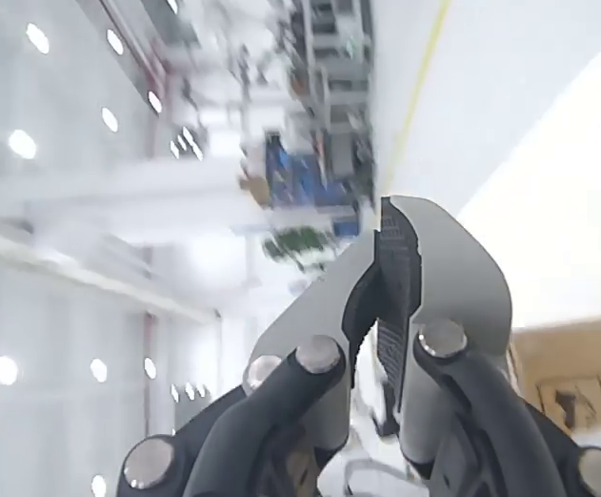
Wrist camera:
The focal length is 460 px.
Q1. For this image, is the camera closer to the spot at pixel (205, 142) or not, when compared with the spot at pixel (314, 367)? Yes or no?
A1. no

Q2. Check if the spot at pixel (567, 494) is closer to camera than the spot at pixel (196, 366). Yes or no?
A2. yes

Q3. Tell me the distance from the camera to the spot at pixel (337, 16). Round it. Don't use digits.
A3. sixteen feet

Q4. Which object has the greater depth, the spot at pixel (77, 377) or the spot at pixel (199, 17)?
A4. the spot at pixel (199, 17)

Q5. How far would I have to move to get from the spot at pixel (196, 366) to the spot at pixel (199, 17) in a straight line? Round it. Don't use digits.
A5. seventeen feet

